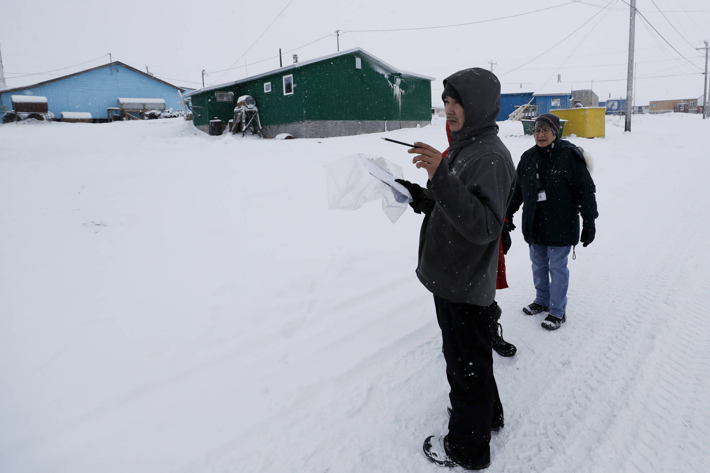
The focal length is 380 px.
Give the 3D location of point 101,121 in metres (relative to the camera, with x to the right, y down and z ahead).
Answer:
(-18.20, -8.29, 27.17)

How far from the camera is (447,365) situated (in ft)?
6.88

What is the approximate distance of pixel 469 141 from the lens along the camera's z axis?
1925 mm

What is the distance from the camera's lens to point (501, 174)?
5.70 feet

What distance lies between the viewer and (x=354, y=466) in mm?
2047

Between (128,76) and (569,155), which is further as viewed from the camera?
(128,76)

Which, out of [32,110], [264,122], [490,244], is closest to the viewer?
[490,244]

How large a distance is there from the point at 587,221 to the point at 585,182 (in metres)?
0.34

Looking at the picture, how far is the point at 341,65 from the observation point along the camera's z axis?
16969mm

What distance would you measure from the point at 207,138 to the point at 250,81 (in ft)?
16.8

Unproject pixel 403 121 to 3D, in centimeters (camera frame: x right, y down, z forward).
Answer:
(262, -631, 2069)

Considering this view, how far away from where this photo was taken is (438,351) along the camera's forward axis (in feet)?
9.91

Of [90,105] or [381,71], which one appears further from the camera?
[90,105]

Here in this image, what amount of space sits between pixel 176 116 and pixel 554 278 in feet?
99.5

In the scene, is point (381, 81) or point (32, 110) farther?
point (32, 110)

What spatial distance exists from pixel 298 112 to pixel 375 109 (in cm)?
430

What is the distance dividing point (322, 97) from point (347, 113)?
1.51 metres

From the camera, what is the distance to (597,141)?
1506 cm

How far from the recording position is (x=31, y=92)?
83.6ft

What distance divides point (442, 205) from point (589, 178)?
2388 mm

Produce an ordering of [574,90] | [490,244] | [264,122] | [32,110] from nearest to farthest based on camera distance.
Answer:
[490,244] → [264,122] → [32,110] → [574,90]

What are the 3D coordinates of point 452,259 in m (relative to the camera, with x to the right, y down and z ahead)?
(0.50, 0.12, 1.94)

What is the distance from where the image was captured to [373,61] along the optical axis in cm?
1855
